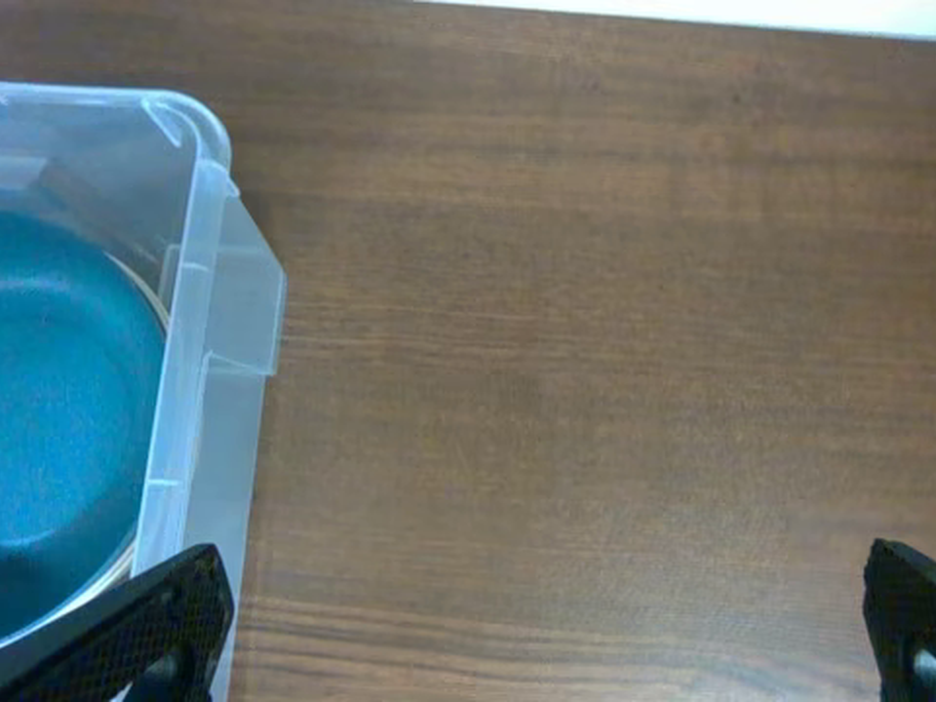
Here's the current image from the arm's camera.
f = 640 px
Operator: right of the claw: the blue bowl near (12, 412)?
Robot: No
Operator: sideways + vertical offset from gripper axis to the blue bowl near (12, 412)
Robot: Move 28 cm left and 10 cm down.
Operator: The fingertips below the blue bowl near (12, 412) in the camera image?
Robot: Yes.
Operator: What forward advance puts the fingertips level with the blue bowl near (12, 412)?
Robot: I'd say 21 cm.
